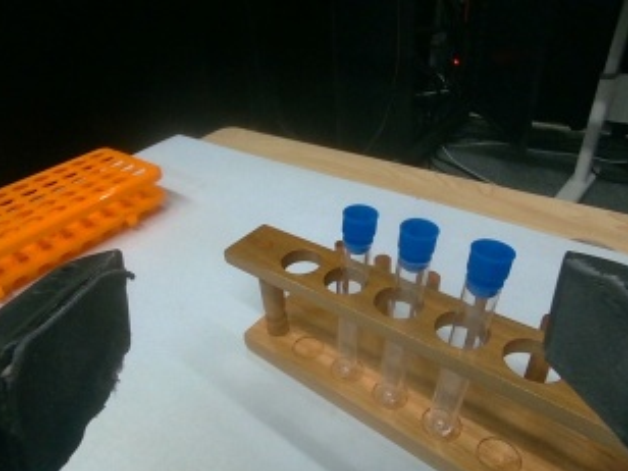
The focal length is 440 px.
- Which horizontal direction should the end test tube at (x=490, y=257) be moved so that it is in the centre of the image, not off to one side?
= left
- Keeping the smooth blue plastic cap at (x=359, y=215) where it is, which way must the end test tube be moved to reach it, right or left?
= left
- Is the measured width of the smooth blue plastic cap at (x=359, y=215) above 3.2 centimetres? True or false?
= False
